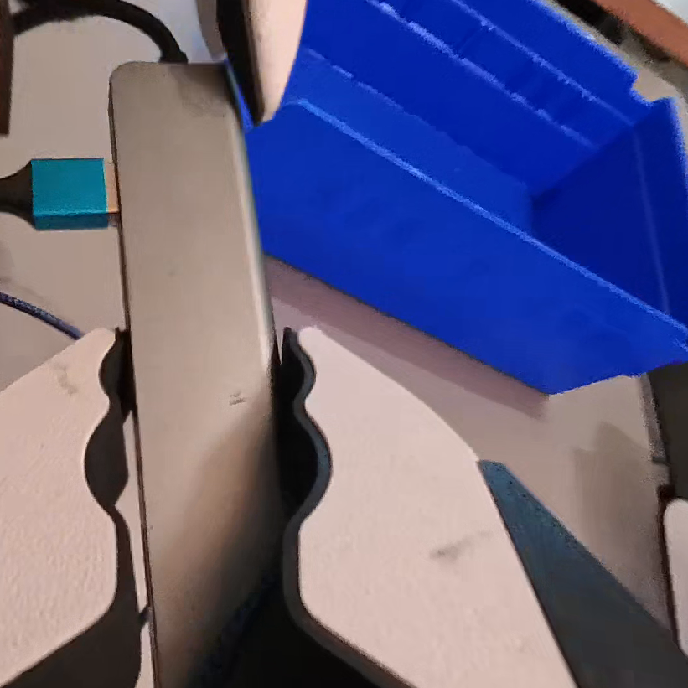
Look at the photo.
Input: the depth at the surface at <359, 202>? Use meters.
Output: The camera is 0.331 m from the surface at <359, 202>.
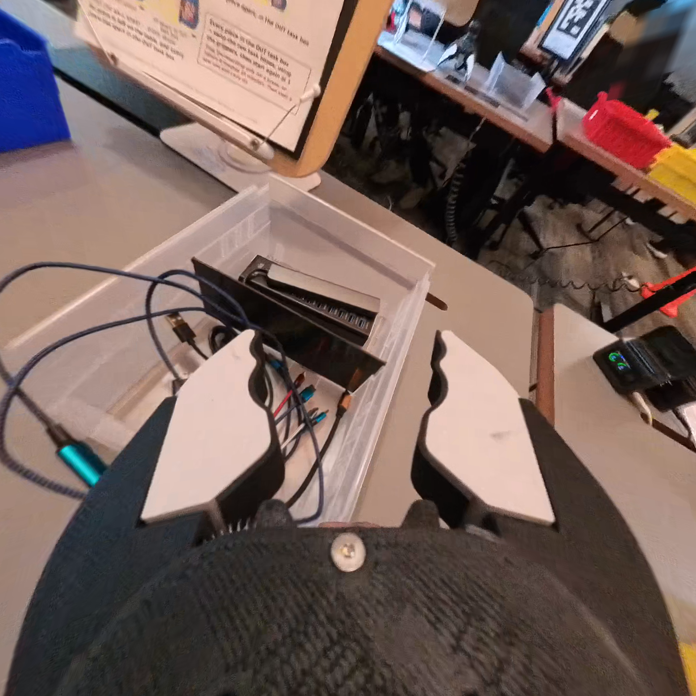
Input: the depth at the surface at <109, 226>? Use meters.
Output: The camera is 0.345 m from the surface at <109, 226>.
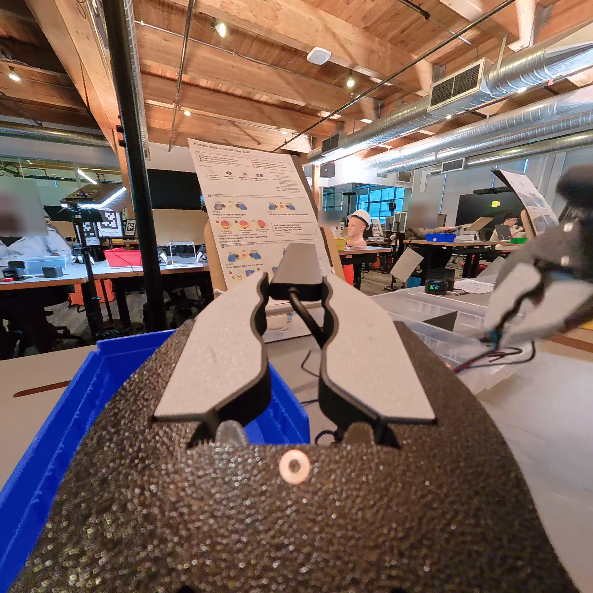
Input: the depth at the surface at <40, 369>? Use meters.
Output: The camera is 0.489 m from the surface at <40, 369>.
